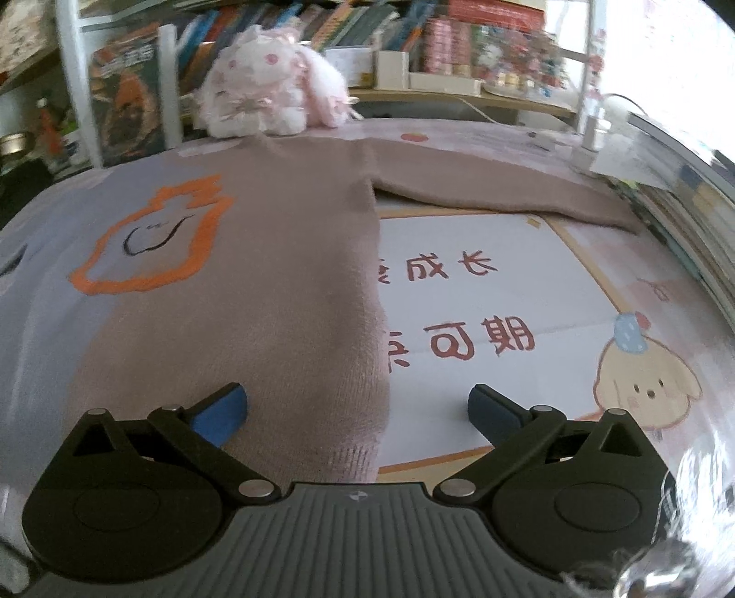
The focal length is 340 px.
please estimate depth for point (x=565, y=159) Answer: About 390 mm.
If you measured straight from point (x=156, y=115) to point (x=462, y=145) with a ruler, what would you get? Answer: ~465 mm
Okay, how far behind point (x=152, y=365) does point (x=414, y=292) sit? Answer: 45 mm, approximately.
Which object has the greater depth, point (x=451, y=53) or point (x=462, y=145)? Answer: The more distant is point (x=451, y=53).
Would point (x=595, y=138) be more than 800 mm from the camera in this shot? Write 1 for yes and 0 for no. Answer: 0
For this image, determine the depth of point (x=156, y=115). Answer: It's about 414 mm away.
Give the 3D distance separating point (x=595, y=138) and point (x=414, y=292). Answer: Straight line: 376 mm.
